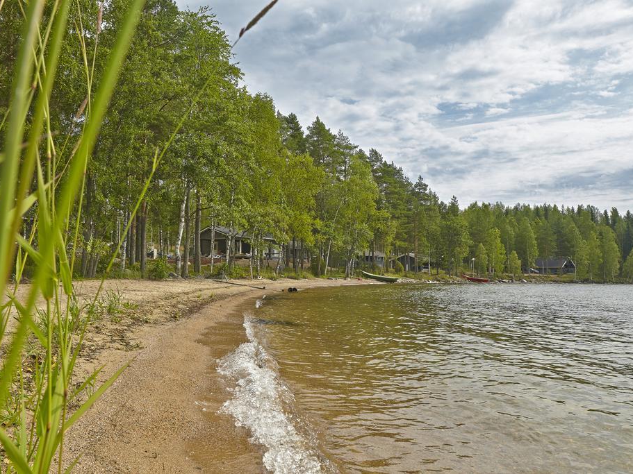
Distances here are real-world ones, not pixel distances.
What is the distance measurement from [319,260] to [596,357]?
3438 centimetres

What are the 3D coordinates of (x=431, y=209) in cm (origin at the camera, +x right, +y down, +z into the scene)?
(1689, -409, 6138)

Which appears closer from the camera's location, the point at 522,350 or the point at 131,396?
the point at 131,396

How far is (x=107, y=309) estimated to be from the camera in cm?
824

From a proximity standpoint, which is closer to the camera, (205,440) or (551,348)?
(205,440)

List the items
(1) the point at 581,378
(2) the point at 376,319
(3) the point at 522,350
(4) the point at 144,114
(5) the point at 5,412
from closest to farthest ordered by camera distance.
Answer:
1. (5) the point at 5,412
2. (1) the point at 581,378
3. (3) the point at 522,350
4. (2) the point at 376,319
5. (4) the point at 144,114

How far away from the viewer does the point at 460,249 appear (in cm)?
6495

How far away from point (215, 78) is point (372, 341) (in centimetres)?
1495

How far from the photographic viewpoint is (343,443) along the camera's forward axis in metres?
4.05

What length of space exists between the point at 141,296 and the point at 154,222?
27841mm

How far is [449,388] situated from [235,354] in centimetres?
347

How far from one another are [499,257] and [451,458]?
75591 mm

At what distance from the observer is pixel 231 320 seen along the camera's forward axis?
11.3 m

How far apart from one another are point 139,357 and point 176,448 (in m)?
2.59

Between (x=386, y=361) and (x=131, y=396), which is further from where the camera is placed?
(x=386, y=361)

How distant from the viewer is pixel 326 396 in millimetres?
5383

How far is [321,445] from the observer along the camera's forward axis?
396cm

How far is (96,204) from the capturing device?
1696 cm

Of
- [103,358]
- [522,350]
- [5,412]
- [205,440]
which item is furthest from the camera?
[522,350]

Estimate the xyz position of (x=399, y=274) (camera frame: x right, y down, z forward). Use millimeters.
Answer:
(11644, 5264, 58119)

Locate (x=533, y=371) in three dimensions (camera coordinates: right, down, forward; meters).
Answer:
(3.89, 2.42, 7.50)

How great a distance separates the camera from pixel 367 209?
42.7 m

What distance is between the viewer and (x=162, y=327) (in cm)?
841
